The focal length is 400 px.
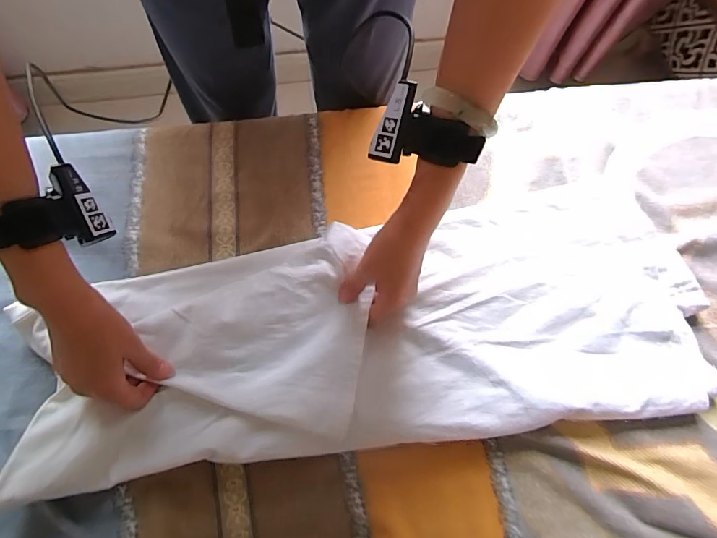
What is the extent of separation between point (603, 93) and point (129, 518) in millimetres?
767

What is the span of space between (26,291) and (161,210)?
190 mm

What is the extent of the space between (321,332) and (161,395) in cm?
17.1

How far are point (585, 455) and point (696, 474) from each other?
0.106 m

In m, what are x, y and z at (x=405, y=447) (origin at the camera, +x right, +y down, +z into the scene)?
(0.045, 0.179, 0.414)

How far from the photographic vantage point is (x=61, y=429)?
356 millimetres

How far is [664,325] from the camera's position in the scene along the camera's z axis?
1.541 ft

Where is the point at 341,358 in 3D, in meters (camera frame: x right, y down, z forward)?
(-0.019, 0.090, 0.407)

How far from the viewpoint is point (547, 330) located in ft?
1.462

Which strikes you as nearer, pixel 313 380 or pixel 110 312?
pixel 110 312

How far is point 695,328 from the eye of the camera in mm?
480

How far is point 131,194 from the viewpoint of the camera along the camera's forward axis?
1.531 ft

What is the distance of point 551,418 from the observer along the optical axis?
15.89 inches

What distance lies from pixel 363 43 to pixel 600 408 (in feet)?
1.536

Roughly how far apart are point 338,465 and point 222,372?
0.485 feet

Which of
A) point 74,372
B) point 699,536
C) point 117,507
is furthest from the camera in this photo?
point 699,536

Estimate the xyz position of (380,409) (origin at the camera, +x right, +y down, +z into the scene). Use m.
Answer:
(0.019, 0.134, 0.390)

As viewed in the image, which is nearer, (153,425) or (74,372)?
(74,372)

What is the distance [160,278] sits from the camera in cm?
43.4

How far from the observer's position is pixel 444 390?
1.338ft

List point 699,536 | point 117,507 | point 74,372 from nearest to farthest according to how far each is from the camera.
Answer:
1. point 74,372
2. point 117,507
3. point 699,536

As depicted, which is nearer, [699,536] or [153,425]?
[153,425]

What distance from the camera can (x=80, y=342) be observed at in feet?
1.051
